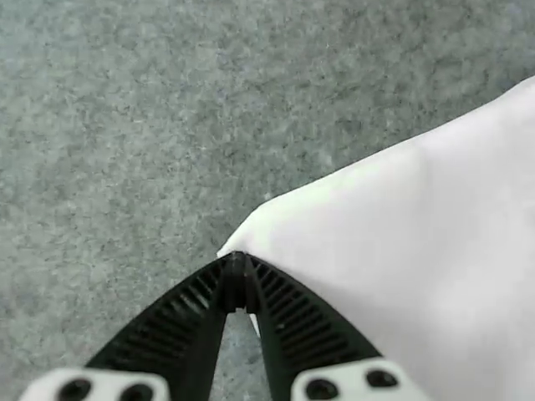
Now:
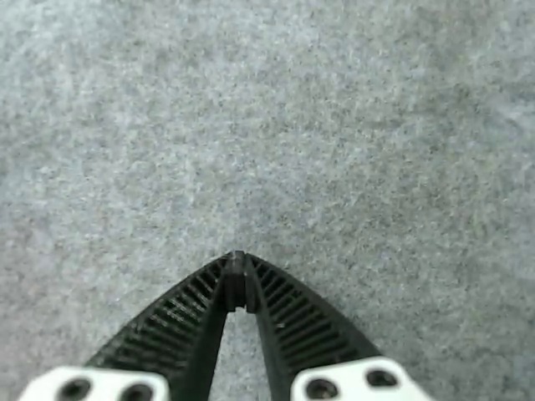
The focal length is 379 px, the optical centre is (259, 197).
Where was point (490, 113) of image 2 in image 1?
hidden
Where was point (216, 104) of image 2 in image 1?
[31, 364]
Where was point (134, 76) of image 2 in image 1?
out of view
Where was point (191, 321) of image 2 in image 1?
on the gripper
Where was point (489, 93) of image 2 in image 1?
hidden
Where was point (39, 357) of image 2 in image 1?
out of view
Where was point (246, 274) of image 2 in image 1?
on the gripper
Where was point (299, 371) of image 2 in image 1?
on the gripper
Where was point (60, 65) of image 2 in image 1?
out of view
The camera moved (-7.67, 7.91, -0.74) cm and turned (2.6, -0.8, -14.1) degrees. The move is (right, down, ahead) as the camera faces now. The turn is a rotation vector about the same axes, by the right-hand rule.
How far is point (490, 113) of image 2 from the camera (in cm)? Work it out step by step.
In image 1: hidden, so can't triangulate
Estimated depth ≈ 13.9 cm
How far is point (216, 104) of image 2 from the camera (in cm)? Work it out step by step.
In image 1: (31, 364)
Lens distortion: small
With the camera's turn undone = (31, 364) rotated by (-2.6, 0.8, 14.1) degrees = (-2, 322)
Disparity in x = -2 - 216 = -218 px
Pixels from centre = -2 - 259 = -261 px
Depth = (focal length * move right - pixels from centre * move ahead) / disparity = (379 * (-7.67) - (-261) * (-0.74)) / (-218) = (-2906.93 - 193.14) / (-218) = -3100.07 / (-218) = 14.2 cm
